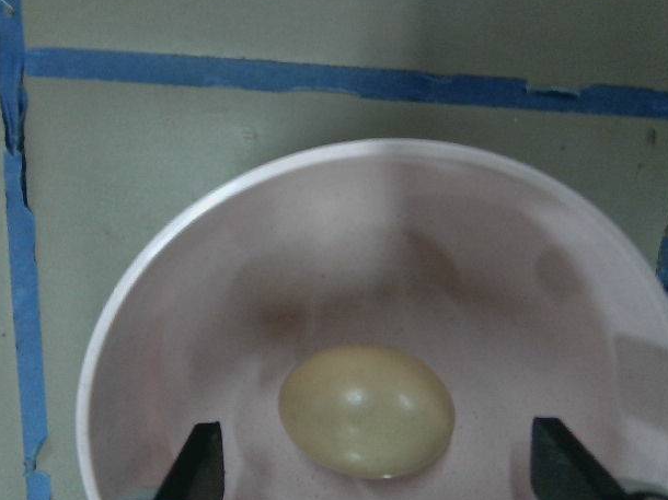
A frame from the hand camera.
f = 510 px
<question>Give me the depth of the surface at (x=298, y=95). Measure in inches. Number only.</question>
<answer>6.8</answer>
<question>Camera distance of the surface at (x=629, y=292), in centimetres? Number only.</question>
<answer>12.1</answer>
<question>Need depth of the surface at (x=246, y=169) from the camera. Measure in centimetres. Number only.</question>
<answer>17.8</answer>
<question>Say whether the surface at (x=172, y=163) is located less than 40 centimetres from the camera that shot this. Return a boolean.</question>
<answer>true</answer>
